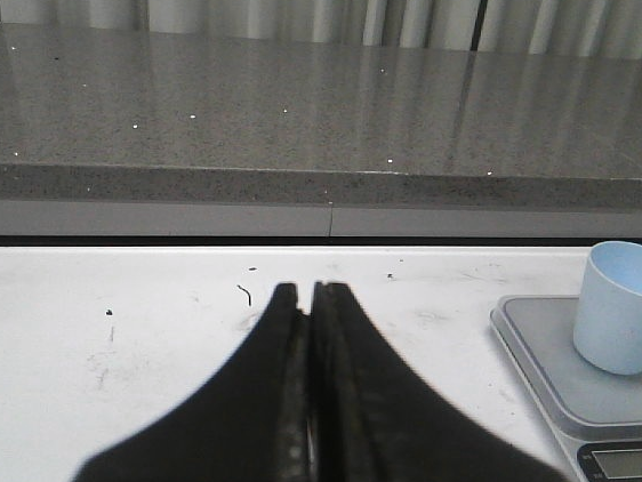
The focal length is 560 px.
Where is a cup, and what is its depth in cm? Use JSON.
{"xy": [627, 314], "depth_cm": 40.3}
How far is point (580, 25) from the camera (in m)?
1.194
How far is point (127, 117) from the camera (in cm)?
68.8
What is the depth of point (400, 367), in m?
0.085
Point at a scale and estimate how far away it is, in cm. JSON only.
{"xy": [615, 425], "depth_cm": 39.6}
